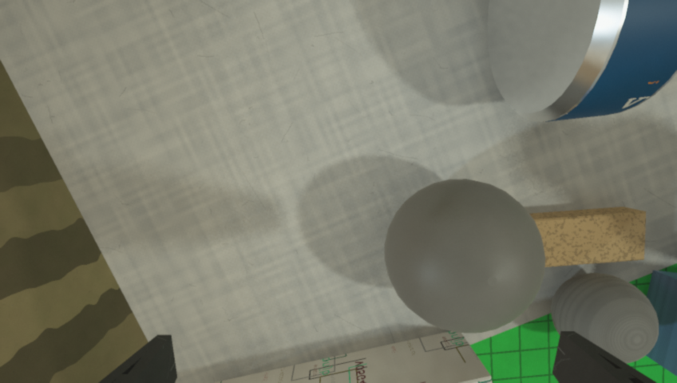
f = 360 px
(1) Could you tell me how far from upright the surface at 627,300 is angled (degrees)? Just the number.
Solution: 42
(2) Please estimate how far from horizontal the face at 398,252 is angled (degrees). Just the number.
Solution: 64
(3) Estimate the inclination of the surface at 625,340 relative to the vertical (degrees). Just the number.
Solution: 79
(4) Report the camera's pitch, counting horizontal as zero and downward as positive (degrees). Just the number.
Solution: 83
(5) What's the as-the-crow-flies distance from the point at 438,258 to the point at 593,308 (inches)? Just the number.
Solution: 3.6
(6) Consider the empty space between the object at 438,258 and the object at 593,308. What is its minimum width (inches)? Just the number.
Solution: 1.2
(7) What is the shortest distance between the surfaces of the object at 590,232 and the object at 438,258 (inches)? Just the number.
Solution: 0.4
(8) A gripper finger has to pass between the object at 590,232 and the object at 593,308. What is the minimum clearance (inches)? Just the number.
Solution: 0.2
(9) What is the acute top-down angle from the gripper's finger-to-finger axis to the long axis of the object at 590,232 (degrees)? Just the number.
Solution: 4
